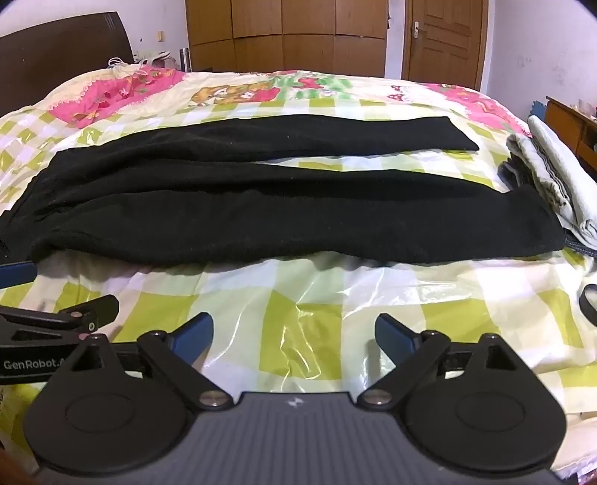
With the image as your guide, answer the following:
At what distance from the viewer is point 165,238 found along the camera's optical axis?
0.770 feet

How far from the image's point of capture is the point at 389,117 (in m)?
0.48

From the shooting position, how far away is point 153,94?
0.84 metres

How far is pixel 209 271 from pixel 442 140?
1.295ft

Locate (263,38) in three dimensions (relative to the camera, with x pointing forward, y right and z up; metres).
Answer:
(1.753, -0.243, 1.716)

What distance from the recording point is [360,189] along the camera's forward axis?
0.915 feet

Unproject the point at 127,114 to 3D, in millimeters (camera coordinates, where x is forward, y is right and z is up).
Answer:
(591, -452, 371)

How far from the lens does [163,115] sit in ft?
1.87

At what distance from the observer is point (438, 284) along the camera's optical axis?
0.608ft

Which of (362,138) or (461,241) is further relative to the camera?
(362,138)

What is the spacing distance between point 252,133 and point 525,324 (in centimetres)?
38.8

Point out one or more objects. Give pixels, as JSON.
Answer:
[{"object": "black ring", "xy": [590, 302]}]

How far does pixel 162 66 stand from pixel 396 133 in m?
1.70

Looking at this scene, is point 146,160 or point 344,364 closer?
point 344,364

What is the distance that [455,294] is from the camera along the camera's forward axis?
176mm

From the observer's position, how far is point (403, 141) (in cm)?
36.4

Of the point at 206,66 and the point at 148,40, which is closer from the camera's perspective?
the point at 148,40

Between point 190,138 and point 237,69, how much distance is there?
7.085 ft
